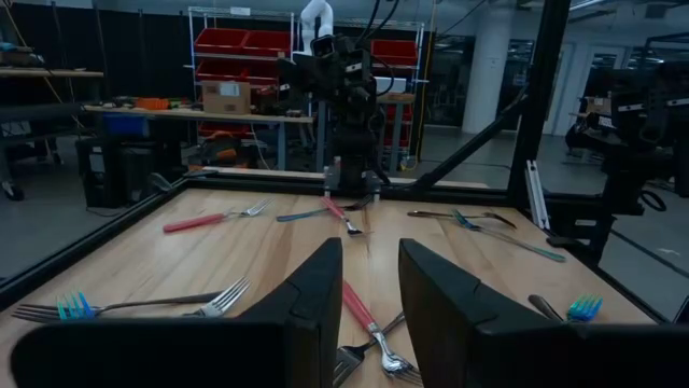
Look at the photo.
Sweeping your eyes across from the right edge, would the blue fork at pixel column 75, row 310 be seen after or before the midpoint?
After
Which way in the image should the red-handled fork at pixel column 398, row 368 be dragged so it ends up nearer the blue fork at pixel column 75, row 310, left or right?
Left
